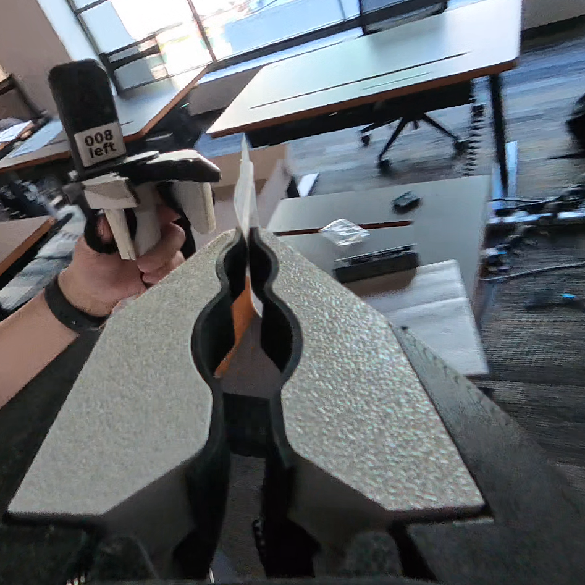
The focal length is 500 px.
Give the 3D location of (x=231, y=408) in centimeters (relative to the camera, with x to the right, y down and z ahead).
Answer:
(-11.2, 20.0, 86.5)

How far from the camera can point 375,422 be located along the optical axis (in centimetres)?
7.8

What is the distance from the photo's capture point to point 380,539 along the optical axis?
0.06 meters

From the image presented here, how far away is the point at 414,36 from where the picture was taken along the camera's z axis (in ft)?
7.03

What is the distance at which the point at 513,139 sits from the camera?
2524mm

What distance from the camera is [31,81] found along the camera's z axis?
4629mm

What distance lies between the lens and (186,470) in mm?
70

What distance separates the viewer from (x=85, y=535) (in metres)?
0.06

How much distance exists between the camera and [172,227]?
38.2 cm

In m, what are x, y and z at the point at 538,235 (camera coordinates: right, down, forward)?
(0.928, -0.225, 1.984)

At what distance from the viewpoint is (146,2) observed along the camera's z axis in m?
4.17
